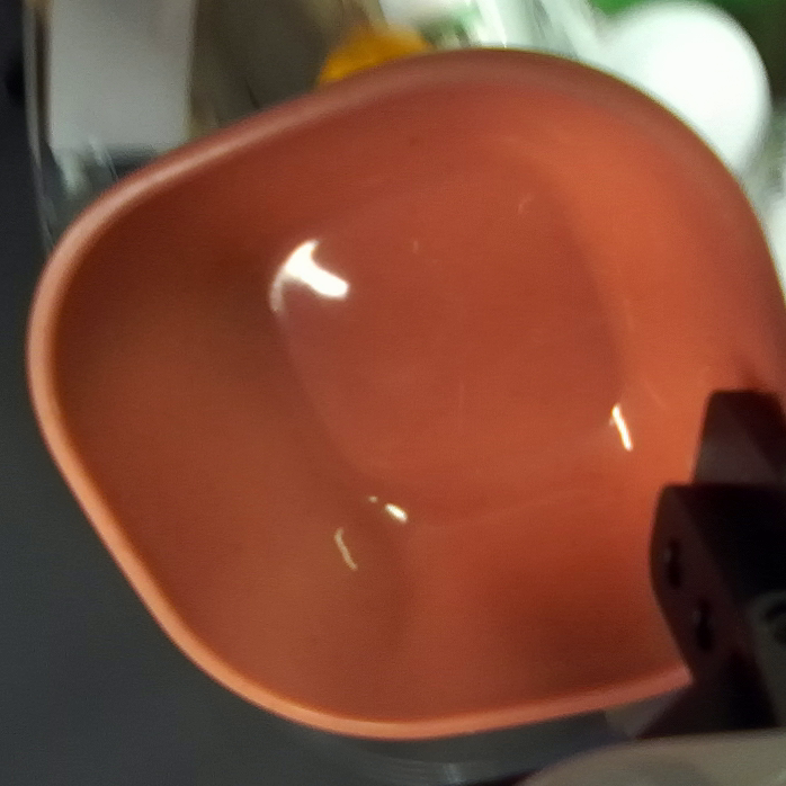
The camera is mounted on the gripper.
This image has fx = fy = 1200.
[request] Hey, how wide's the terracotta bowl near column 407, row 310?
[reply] approximately 3.7 in
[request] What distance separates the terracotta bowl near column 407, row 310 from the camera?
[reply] approximately 7.3 in
